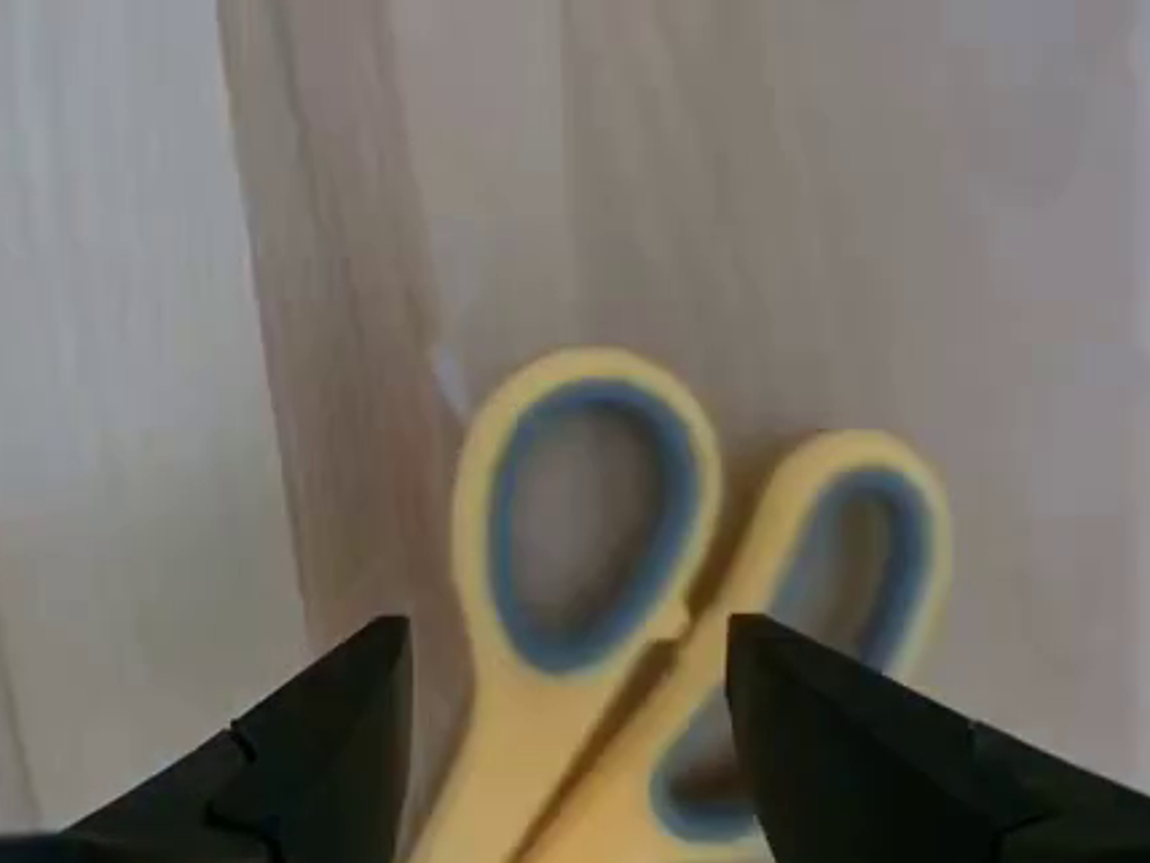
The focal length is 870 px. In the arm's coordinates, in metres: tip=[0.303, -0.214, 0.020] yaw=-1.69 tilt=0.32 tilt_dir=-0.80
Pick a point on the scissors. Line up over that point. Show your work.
Scissors: pixel (650, 631)
Spot straight below the gripper: (517, 600)
Error right in the image ≈ 0.021 m
Error up in the image ≈ -0.006 m
Image right, in the arm's axes = (cos(yaw), sin(yaw)) = (cos(-1.69), sin(-1.69)) = (-0.119, -0.993)
Image up, in the arm's axes = (-sin(yaw), cos(yaw)) = (0.993, -0.119)
Move = error right × image right + error up × image up = 0.021 × (-0.119, -0.993) + (-0.006) × (0.993, -0.119) = (-0.008, -0.020) m
Goal = tip + move = (0.303, -0.214) + (-0.008, -0.020) = (0.295, -0.234) m
Distance to move = √((-0.008)² + (-0.020)²) = 0.022 m
Already lined up (within 0.02 m)? 0.022 ≥ 0.02, so no
